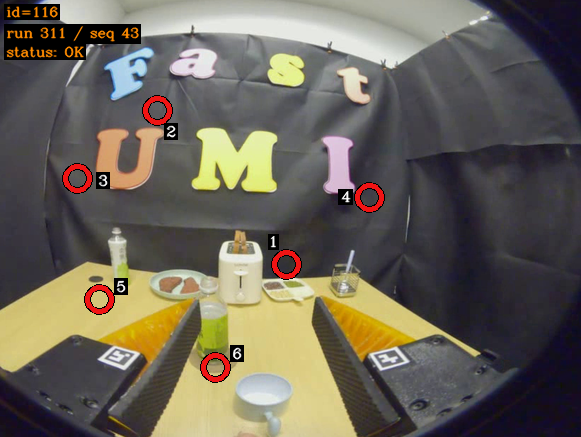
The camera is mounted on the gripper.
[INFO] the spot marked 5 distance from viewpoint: 0.434 m
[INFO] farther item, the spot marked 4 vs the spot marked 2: the spot marked 4
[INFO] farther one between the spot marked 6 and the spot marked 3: the spot marked 3
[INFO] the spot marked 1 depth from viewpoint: 0.966 m
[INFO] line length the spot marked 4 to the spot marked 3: 1.366 m
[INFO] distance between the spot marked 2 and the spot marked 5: 0.872 m
